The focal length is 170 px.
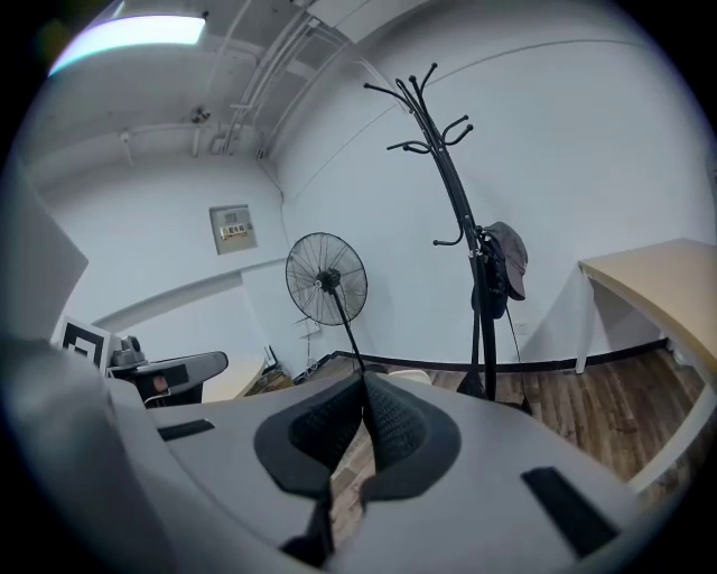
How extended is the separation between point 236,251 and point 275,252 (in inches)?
18.60

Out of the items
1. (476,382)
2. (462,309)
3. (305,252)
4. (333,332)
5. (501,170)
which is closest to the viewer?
(476,382)

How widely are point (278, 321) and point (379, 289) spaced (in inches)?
52.66

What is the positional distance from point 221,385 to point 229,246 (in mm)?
1599

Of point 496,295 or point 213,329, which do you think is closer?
point 496,295

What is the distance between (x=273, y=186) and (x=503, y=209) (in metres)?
2.649

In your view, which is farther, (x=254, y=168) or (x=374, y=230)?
(x=254, y=168)

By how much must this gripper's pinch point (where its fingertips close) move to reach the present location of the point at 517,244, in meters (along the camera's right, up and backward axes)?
(0.562, 0.209, -0.366)

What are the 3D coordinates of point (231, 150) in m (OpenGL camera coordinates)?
(-1.749, 1.854, -1.568)

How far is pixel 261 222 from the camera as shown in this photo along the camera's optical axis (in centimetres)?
193.3

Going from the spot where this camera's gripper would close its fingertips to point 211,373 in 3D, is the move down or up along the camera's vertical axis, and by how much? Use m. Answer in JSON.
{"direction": "down", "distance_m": 0.042}

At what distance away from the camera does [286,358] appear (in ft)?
6.521

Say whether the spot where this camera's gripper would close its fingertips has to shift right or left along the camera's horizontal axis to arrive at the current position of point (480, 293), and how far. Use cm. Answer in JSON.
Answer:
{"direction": "right", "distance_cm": 43.3}

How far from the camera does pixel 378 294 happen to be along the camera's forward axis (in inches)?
63.72

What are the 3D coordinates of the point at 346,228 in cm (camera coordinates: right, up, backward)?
(-14.5, 59.1, -160.2)

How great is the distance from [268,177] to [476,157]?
2.511 m

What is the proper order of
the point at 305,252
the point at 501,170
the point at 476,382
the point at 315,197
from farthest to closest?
1. the point at 315,197
2. the point at 305,252
3. the point at 501,170
4. the point at 476,382

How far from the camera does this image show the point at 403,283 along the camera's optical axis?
1409 mm

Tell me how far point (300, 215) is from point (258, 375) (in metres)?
1.848

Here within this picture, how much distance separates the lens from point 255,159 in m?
1.875

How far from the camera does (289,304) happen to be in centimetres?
210.7

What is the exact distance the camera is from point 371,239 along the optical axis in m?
1.474

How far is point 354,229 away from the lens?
1.546 metres

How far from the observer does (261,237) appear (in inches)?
75.67

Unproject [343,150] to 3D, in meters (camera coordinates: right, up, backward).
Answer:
(-0.171, 1.294, -1.336)

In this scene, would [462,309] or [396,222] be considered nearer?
[462,309]

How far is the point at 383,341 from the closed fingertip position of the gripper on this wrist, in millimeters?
1746
